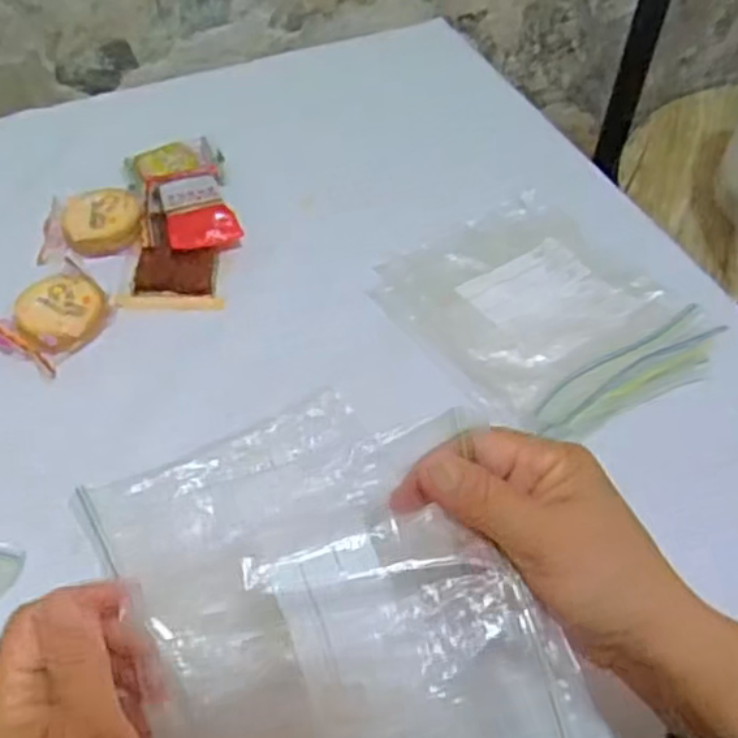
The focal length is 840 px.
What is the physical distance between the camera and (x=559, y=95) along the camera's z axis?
1062 mm

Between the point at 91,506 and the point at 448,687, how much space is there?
210 mm

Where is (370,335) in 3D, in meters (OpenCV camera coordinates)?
(0.001, -0.020, 0.506)

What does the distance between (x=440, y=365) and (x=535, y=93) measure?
673mm

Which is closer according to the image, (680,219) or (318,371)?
(318,371)

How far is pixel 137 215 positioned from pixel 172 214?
2.4cm

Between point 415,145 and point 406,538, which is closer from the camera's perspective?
point 406,538

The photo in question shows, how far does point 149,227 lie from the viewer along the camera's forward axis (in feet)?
1.784

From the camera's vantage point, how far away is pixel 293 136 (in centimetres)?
62.2

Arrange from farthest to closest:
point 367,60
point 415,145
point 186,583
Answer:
point 367,60 → point 415,145 → point 186,583

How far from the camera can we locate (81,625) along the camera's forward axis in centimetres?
29.8

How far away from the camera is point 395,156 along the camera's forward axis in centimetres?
61.0

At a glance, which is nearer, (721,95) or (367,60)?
(367,60)

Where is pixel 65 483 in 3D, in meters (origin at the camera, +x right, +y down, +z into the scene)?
(-0.156, 0.059, 0.432)

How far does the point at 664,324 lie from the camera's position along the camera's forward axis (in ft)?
1.635

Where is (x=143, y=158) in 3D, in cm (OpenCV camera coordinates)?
(-15.7, -14.7, 58.9)

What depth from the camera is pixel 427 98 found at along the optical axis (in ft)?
2.128

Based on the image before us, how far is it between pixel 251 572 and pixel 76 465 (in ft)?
0.569

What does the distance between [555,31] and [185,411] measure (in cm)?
74.2

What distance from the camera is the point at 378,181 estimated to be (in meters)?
0.595

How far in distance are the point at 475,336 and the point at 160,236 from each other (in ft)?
0.694

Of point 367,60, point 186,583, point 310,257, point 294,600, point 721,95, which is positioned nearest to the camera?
point 294,600

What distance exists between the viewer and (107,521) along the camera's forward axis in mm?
416
